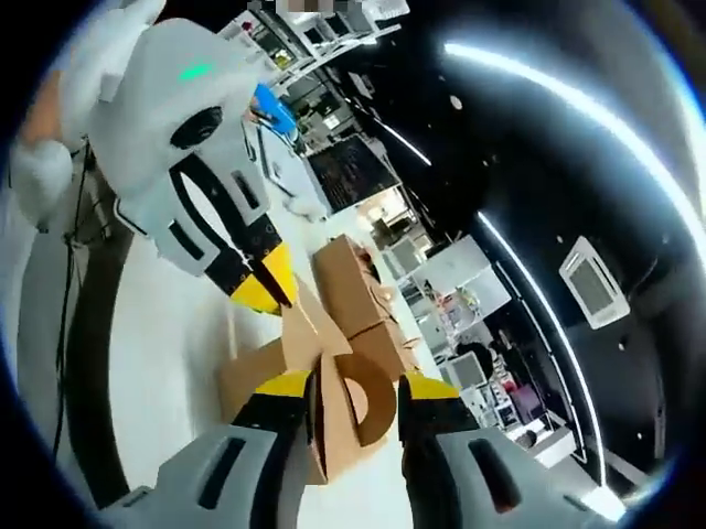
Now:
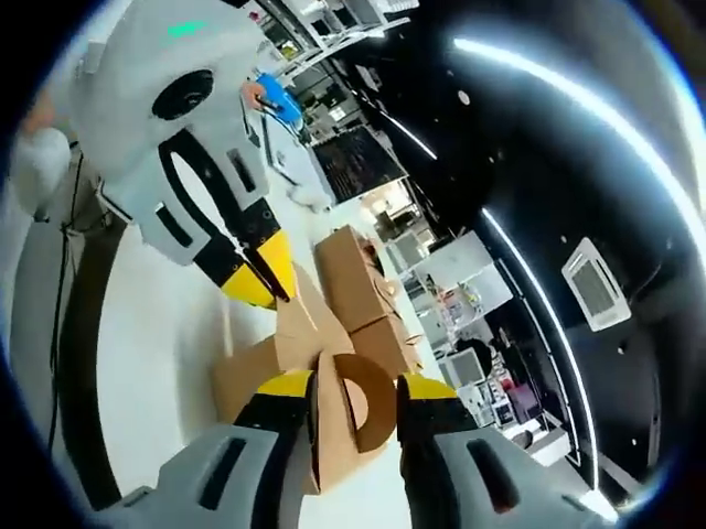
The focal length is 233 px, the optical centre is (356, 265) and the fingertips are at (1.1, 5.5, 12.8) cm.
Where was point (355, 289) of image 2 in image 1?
[352, 295]
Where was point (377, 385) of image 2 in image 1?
[377, 383]
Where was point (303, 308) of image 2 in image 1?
[304, 313]
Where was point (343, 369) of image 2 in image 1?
[344, 369]
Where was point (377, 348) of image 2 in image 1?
[375, 352]
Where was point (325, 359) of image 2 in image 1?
[327, 360]
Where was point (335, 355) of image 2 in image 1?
[336, 356]
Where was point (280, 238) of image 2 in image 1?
[282, 251]
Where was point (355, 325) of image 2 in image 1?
[354, 330]
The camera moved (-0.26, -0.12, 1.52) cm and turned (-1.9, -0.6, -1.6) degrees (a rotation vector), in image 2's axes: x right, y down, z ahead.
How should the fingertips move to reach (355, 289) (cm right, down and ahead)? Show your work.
Match in image 1: (352, 295)
Lens distortion: small
With the camera's turn undone = (352, 295) rotated by (1.9, 0.6, 1.6) degrees = (354, 287)
Disparity in y = 287 - 289 = -2 px, too small to triangulate
Depth by eye ≈ 38.7 cm
Right of the camera = (x - centre x) * depth / focal length = (355 - 356) * 38.7 / 233 = -0.2 cm
Down from the camera = (y - centre y) * depth / focal length = (289 - 265) * 38.7 / 233 = 4.0 cm
Offset = (right, down, depth) - fingertips = (-0.2, 4.0, 38.7) - (1.1, 5.5, 12.8) = (-1.3, -1.5, 25.9) cm
Between the fingers? no
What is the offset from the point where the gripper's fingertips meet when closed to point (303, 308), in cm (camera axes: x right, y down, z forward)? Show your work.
Match in image 1: (304, 313)
Lens distortion: small
With the camera's turn undone = (304, 313) rotated by (1.9, 0.6, 1.6) degrees = (306, 303)
Disparity in y = 303 - 308 = -5 px, too small to triangulate
Depth by eye ≈ 16.4 cm
Right of the camera = (x - centre x) * depth / focal length = (303 - 356) * 16.4 / 233 = -3.7 cm
Down from the camera = (y - centre y) * depth / focal length = (308 - 265) * 16.4 / 233 = 3.0 cm
Offset = (right, down, depth) - fingertips = (-3.7, 3.0, 16.4) - (1.1, 5.5, 12.8) = (-4.8, -2.5, 3.6) cm
Between the fingers? no
